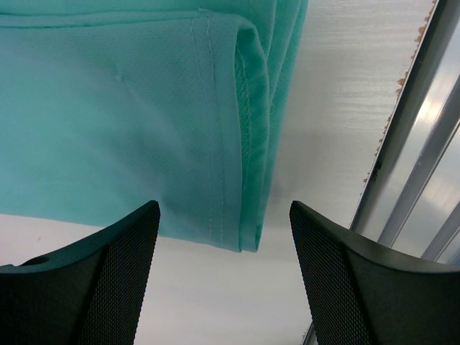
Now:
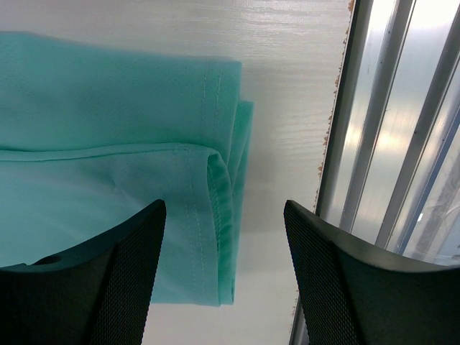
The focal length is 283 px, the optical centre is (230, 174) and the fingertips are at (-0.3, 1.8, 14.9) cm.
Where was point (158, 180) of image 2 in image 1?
[171, 68]
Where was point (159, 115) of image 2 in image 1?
out of view
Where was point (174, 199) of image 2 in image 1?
[191, 101]
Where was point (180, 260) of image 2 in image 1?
[195, 187]
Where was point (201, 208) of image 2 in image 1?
[225, 116]
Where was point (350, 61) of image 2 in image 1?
out of view
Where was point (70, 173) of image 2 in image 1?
[59, 49]
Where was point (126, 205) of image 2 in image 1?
[132, 106]
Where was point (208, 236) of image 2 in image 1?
[233, 158]
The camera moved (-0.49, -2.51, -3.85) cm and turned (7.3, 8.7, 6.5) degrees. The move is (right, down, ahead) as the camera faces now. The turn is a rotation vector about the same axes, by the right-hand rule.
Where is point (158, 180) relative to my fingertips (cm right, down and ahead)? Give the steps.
In image 1: (171, 68)
Lens distortion: small
Corrected for the turn = (171, 68) rotated by (-7.3, -8.7, -6.5) degrees = (118, 113)
Parallax in y = 113 - 180 = -67 px
Pixels from centre = 113 - 174 = -61 px
Depth = (focal length * move down - pixels from centre * move ahead) / parallax = (283 * (-2.51) - (-61) * (-3.85)) / (-67) = (-710.33 - 234.85) / (-67) = -945.18 / (-67) = 14.1 cm
Right of the camera = (x - centre x) * depth / focal length = (158 - 230) * 14.1 / 283 = -3.6 cm
Down from the camera = (y - centre y) * depth / focal length = (180 - 174) * 14.1 / 283 = 0.3 cm
From the fingertips = (right, down, depth) - fingertips = (-3.6, 0.3, 14.1) - (-0.3, 1.8, 14.9) = (-3.3, -1.5, -0.8) cm
Between the fingers? maybe
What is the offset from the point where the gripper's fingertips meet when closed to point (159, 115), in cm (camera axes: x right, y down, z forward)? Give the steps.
In image 1: out of view, so can't triangulate
Depth ~ 13.0 cm
Right of the camera = (x - centre x) * depth / focal length = (159 - 230) * 13.0 / 283 = -3.3 cm
Down from the camera = (y - centre y) * depth / focal length = (115 - 174) * 13.0 / 283 = -2.7 cm
From the fingertips = (right, down, depth) - fingertips = (-3.3, -2.7, 13.0) - (-0.3, 1.8, 14.9) = (-3.0, -4.5, -1.9) cm
Between the fingers? no
